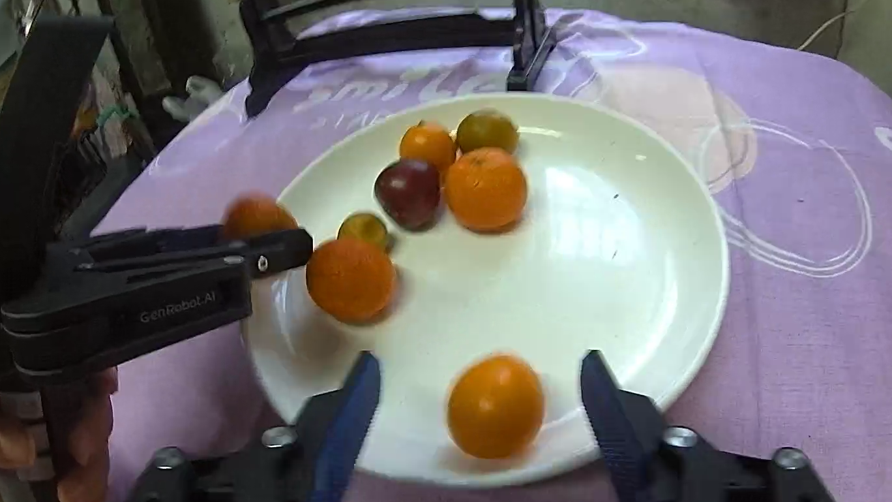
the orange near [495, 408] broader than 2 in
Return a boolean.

False

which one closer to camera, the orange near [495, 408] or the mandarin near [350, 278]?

The orange.

